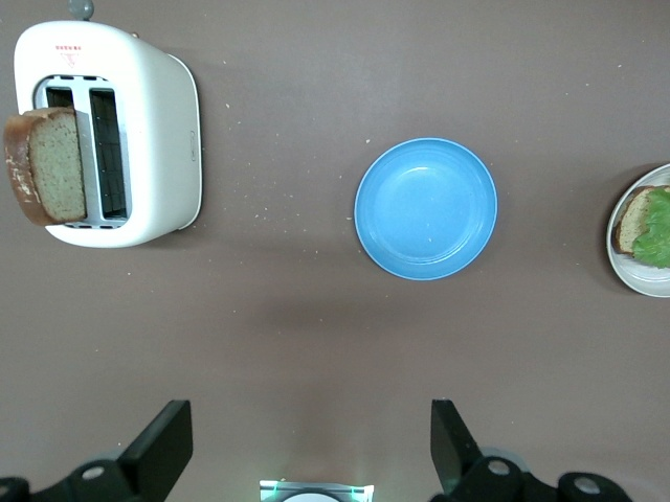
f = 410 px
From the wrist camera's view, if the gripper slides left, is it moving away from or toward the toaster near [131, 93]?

toward

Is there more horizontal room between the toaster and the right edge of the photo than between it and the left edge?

yes

